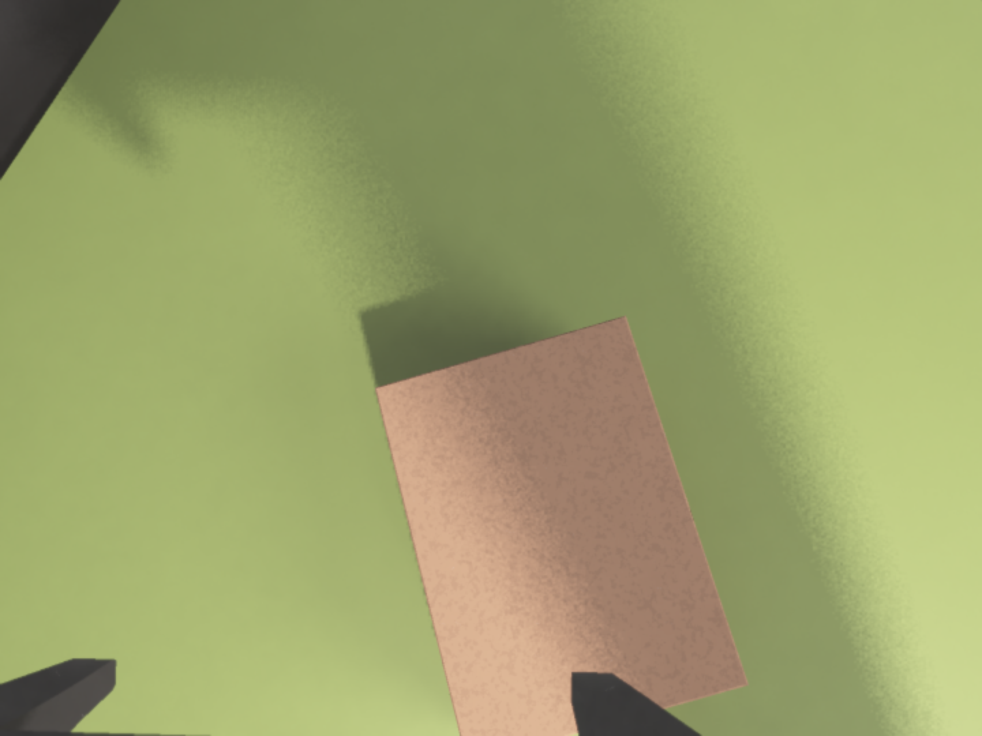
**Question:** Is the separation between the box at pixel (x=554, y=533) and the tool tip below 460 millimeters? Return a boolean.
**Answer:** true

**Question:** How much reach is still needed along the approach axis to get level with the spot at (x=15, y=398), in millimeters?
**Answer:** 353 millimeters from the fingertips.

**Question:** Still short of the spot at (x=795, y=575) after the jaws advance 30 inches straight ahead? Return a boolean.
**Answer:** false

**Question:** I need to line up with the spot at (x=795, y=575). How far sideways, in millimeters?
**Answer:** Something like 180 millimeters right.

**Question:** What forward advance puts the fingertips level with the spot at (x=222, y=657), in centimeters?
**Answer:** 30.5 centimeters in the pointing direction.

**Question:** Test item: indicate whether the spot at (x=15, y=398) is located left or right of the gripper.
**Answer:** Left!

